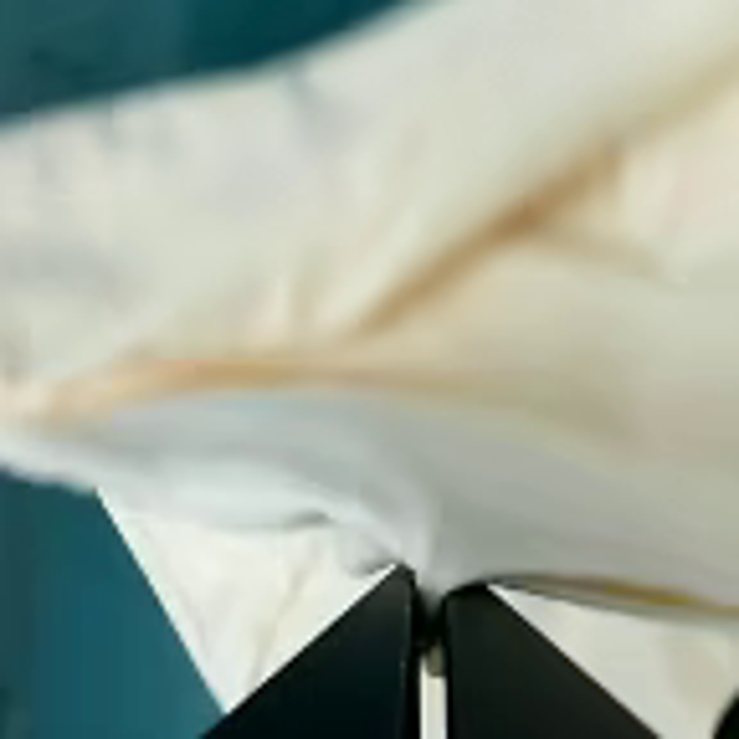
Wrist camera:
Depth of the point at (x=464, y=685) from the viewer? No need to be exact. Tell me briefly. The depth of the point at (x=464, y=685) is 13 centimeters.
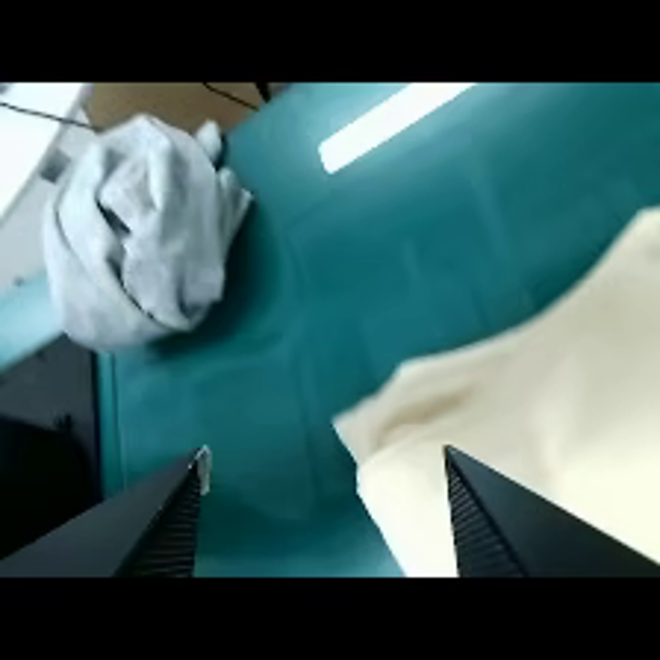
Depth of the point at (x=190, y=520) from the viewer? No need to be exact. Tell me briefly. The depth of the point at (x=190, y=520) is 15 centimeters.
